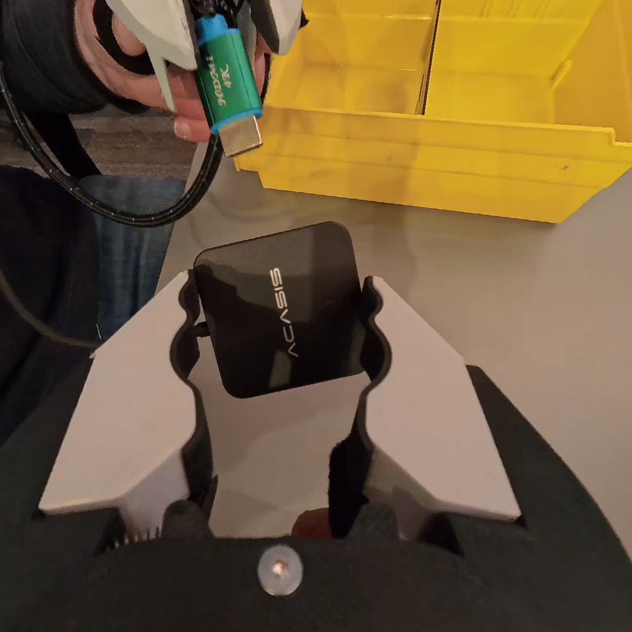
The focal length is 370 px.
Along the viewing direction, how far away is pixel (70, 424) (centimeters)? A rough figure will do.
The camera is 7 cm from pixel (70, 424).
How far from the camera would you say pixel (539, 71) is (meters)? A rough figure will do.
0.41 m.
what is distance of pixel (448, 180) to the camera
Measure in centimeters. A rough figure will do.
About 31 cm from the camera.
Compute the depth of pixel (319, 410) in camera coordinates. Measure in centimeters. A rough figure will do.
It's 28 cm away.
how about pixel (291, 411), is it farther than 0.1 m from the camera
Yes.
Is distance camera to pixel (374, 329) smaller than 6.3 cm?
No.
